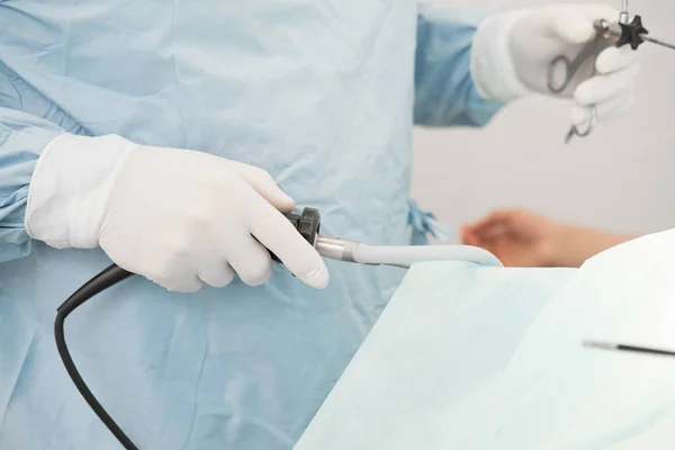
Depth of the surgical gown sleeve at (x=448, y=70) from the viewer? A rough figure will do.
The camera is 112 cm from the surgical gown sleeve at (x=448, y=70).
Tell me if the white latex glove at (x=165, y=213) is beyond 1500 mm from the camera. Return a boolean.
false
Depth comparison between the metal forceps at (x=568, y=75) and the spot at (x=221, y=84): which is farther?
The metal forceps at (x=568, y=75), it's more distant.
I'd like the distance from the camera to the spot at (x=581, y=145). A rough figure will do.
About 124 cm.
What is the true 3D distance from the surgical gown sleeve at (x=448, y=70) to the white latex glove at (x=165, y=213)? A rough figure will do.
Close to 43 cm.
